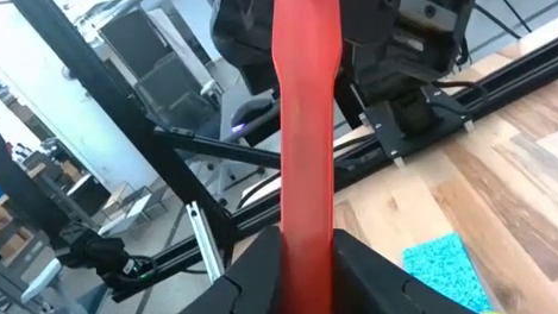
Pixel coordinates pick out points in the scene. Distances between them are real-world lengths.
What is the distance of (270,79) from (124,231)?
3160 mm

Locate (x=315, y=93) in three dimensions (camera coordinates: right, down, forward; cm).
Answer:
(0.9, -1.6, 9.8)

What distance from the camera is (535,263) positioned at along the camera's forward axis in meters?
0.334

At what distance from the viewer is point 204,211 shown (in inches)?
24.41

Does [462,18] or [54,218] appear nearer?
[462,18]

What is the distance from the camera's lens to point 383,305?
6.4 centimetres

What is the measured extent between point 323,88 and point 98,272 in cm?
70.9

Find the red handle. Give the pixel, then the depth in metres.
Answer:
[303, 140], 0.096 metres

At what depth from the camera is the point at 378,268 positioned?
7.7 cm

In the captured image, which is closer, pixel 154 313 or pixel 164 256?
pixel 164 256

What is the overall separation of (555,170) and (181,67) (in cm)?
292.5

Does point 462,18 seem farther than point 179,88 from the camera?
No

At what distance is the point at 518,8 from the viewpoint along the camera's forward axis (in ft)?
9.371

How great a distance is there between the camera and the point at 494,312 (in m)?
0.317

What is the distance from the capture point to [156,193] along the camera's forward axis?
3.140 m

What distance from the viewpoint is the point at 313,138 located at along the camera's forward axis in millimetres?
96

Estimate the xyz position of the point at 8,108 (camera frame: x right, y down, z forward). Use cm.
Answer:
(-266.5, -47.5, 370.1)

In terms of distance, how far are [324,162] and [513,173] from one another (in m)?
0.424
